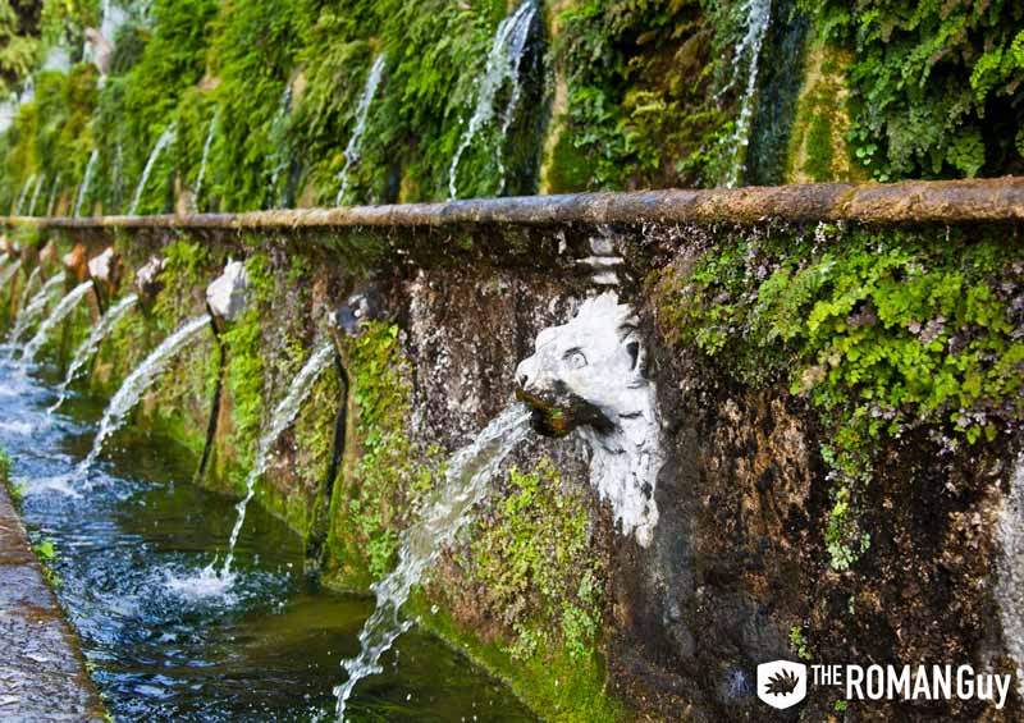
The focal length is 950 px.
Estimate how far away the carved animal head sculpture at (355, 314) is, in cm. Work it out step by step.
Opposite edges: (332, 330), (378, 295)
Real span ≈ 34.2 cm
Span in pixels = √((378 − 332)² + (330 − 295)²) = 58 px
Distance from the camera = focal length × real span / span in pixels = 950 × 34.2 / 58 = 560.2 cm
